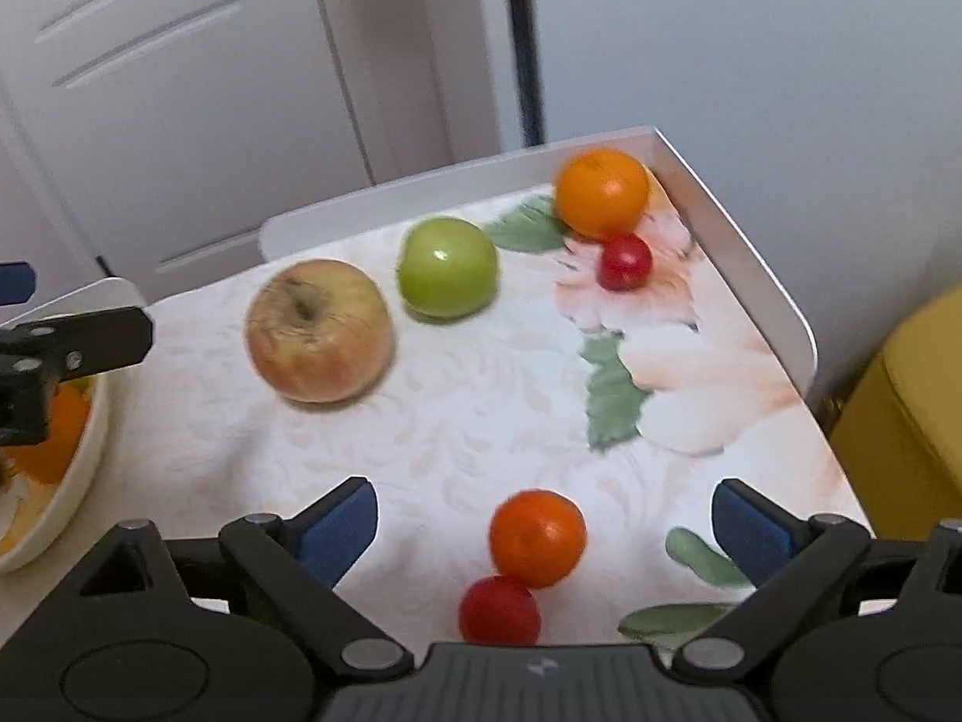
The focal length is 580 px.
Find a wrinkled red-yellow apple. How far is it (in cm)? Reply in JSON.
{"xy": [319, 330], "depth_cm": 24.9}
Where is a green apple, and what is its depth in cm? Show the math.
Location: (447, 266)
Endpoints: (447, 216), (447, 323)
Span in pixels = 323 - 216 = 107 px
True span ≈ 5.6 cm
Depth = focal length * true span / span in pixels = 580 * 5.6 / 107 = 30.4 cm
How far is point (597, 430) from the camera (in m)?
0.27
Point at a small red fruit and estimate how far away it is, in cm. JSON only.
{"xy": [624, 263], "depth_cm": 30.8}
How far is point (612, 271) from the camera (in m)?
0.31
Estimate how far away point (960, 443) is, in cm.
57.2
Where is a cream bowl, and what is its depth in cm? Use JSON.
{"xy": [78, 491], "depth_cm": 23.7}
